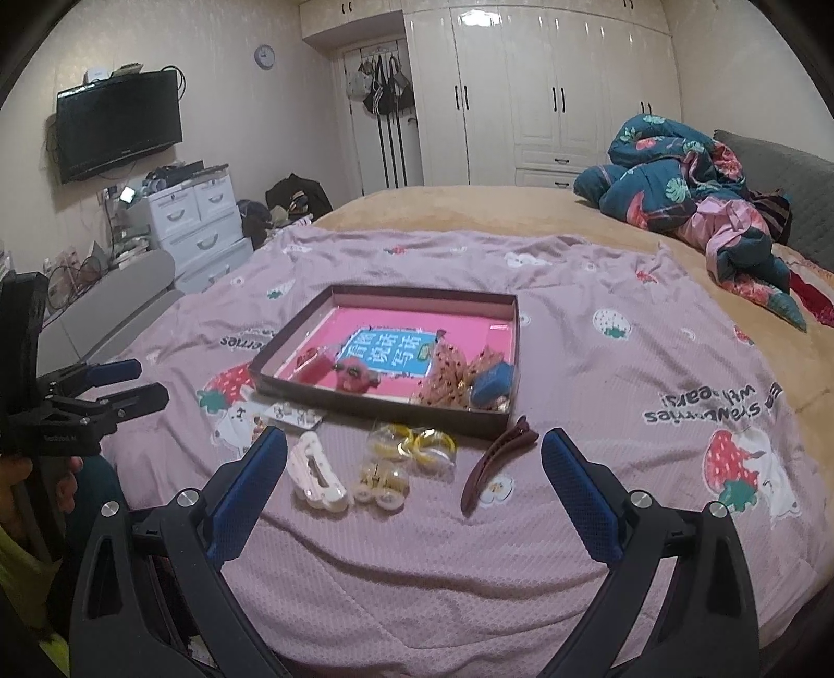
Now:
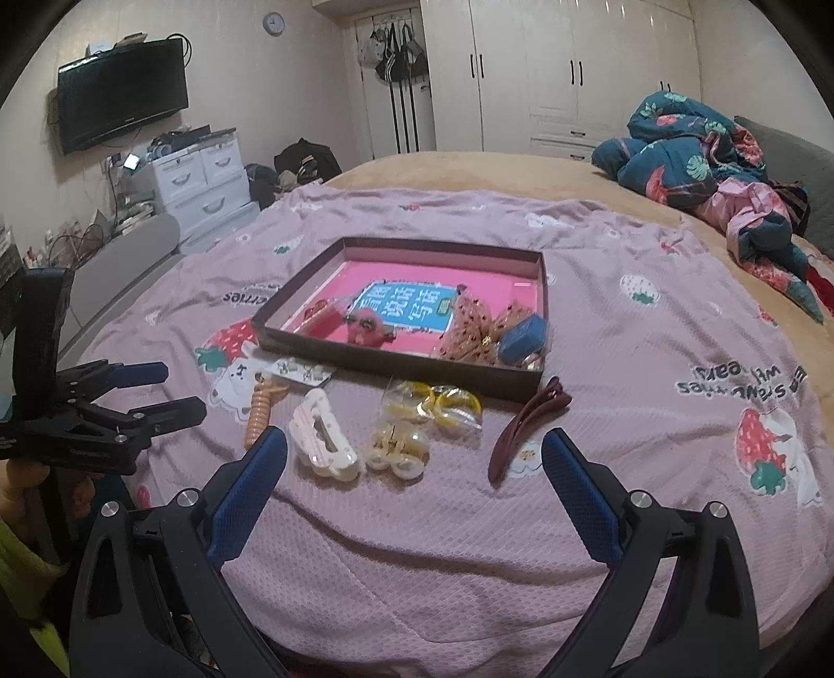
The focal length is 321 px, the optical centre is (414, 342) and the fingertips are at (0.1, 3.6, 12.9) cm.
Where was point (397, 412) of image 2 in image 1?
[380, 452]
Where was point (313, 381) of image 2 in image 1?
[306, 424]
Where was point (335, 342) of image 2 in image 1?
[325, 390]
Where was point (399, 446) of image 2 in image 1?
[382, 481]
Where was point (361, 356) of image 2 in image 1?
[348, 401]
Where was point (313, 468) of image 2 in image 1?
[307, 501]
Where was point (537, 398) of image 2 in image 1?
[505, 436]
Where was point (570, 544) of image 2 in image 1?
[535, 563]
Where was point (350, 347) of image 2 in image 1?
[338, 394]
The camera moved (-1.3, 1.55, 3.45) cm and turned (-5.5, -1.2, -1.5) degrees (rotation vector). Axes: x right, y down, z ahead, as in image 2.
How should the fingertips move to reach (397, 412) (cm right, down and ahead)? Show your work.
Match in image 1: (380, 452)
Lens distortion: too large to triangulate
Depth by eye ~ 24.8 cm
Right of the camera = (x - centre x) * depth / focal length = (397 - 414) * 24.8 / 321 = -1.3 cm
Down from the camera = (y - centre y) * depth / focal length = (412 - 342) * 24.8 / 321 = 5.4 cm
From the fingertips = (right, down, depth) - fingertips = (-1.3, 5.4, 24.8) - (0.1, 3.6, 12.9) = (-1.4, 1.8, 11.9) cm
Between the fingers? no
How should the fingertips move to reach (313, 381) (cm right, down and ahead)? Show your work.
Match in image 1: (306, 424)
Lens distortion: small
Without the rotation = (306, 424) rotated by (5.5, 1.2, 1.5) degrees = (314, 389)
Shift in y = 389 - 381 = 8 px, too small to triangulate
Depth by eye ~ 28.1 cm
Right of the camera ~ -9.2 cm
Down from the camera ~ 3.5 cm
From the fingertips = (right, down, depth) - fingertips = (-9.2, 3.5, 28.1) - (0.1, 3.6, 12.9) = (-9.3, -0.1, 15.2) cm
Between the fingers? no
